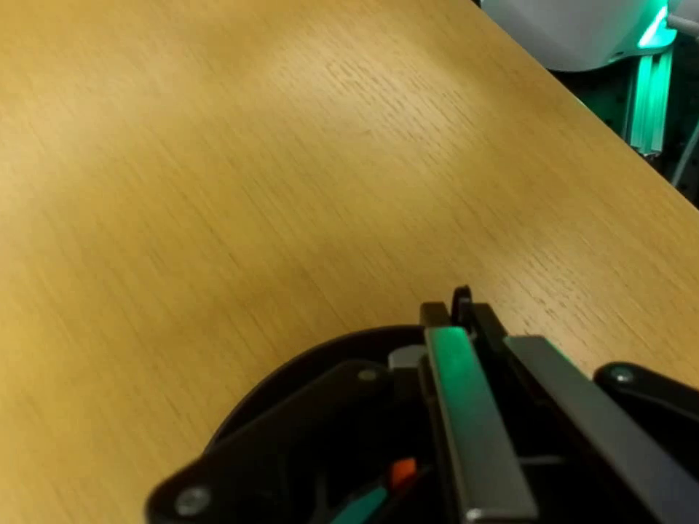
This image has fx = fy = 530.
Q: how far is the spot at 598,349 from the spoon at pixel 463,299 in real life
(A) 20.8 cm (B) 12.2 cm
A: B
Q: Does the spoon at pixel 463,299 lie beyond 12 cm of the camera?
(A) Yes (B) No
A: A
Q: What's the range from the camera to the spot at 598,349?
(A) 6.9 cm (B) 13.3 cm (C) 25.9 cm
A: C
Q: Give me the depth of the spot at 422,159.
(A) 55.0 cm (B) 197.3 cm (C) 104.2 cm (D) 29.0 cm
A: D
Q: camera to the spot at 444,467 longer than camera to the spot at 684,211?
(A) No (B) Yes
A: A
